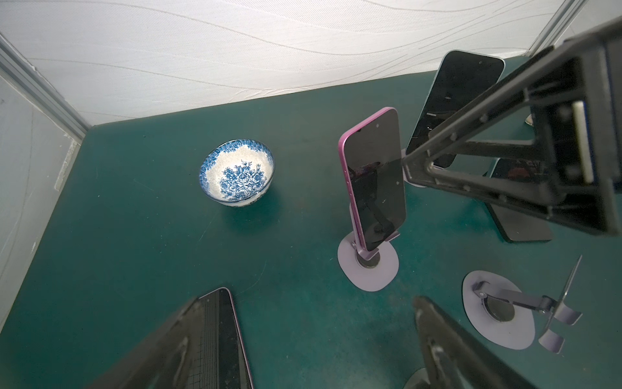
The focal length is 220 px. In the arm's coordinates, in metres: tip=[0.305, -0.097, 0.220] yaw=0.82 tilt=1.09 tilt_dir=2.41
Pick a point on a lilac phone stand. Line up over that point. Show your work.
Lilac phone stand: at (369, 269)
Going straight down, the gripper lands at: (309, 339)
Error right in the image: about 0.086 m
Error up in the image: about 0.078 m
Image right, in the arm's axes = (cos(yaw), sin(yaw)) = (cos(0.82), sin(0.82)) = (0.682, 0.731)
Image up, in the arm's axes = (-sin(yaw), cos(yaw)) = (-0.731, 0.682)
Move = error right * image right + error up * image up = 0.086 * (0.682, 0.731) + 0.078 * (-0.731, 0.682) = (0.002, 0.116) m
Goal = tip + move = (0.305, -0.097) + (0.002, 0.116) = (0.307, 0.019) m
Length of the move = sqrt(0.002^2 + 0.116^2) = 0.116 m
Lined up before moving (within 0.02 m)? 0.116 >= 0.02, so no
